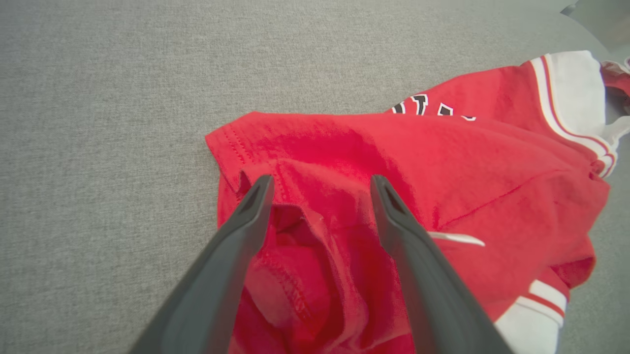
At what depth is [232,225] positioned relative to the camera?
78mm

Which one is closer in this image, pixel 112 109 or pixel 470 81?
pixel 112 109

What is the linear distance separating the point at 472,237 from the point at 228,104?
0.173m

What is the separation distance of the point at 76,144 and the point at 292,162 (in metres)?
0.138

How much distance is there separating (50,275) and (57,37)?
17.6 cm

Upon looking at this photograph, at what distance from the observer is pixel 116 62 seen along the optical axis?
16.9cm

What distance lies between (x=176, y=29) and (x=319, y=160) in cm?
17.0

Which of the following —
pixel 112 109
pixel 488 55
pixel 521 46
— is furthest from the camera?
pixel 521 46

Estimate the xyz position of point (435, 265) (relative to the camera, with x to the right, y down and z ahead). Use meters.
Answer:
(0.033, 0.026, 0.064)

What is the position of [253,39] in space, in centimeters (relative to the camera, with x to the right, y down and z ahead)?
(-5.2, -11.1, 20.3)

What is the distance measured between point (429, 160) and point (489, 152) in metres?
0.039

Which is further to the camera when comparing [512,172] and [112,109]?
[112,109]

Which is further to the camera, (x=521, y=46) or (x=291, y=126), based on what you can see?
(x=521, y=46)

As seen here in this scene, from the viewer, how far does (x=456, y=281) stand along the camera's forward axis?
60mm

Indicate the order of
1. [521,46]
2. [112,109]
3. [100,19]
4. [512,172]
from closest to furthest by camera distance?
[512,172], [112,109], [100,19], [521,46]

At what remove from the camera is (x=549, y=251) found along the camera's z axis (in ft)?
0.403

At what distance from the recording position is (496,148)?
5.48 inches

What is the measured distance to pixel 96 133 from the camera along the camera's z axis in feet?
0.481

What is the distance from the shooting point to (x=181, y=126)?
0.159 metres

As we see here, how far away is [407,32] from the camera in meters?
0.250

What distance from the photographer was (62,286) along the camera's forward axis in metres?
0.116

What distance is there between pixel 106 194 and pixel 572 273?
27.9 centimetres

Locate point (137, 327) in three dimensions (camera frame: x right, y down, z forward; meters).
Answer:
(-0.091, 0.082, 0.118)
